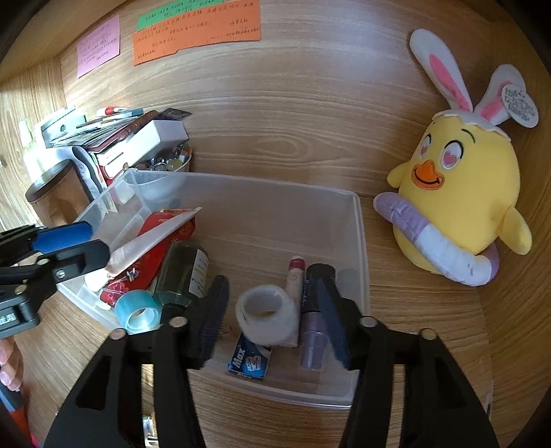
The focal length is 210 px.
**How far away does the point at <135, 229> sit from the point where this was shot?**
0.23 m

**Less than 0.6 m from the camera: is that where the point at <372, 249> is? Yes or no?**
yes

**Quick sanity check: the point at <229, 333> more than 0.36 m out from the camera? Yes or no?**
no

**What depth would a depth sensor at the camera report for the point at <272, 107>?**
0.24 m

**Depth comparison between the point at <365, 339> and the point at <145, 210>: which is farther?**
the point at <145, 210>

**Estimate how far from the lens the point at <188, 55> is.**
0.20 m

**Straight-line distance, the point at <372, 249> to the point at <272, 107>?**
0.21 m

